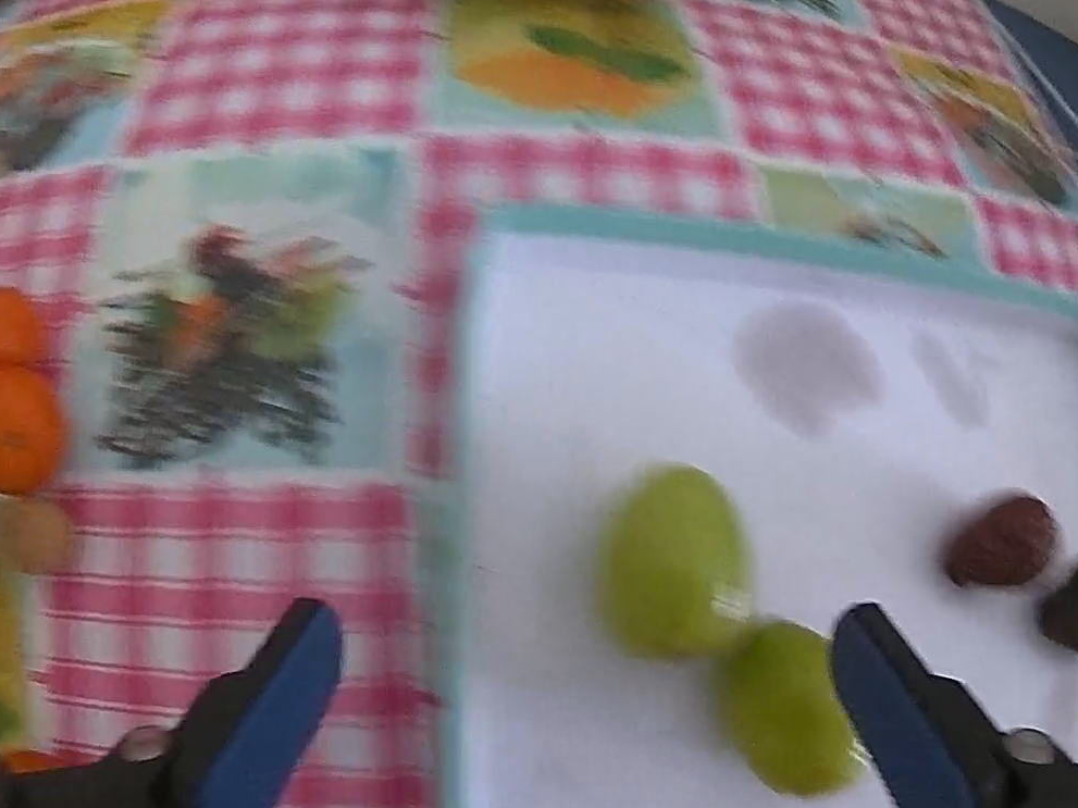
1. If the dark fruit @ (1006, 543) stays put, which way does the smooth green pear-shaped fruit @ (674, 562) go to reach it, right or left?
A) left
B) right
B) right
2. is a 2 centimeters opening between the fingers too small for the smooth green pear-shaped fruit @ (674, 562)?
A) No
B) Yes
B) Yes
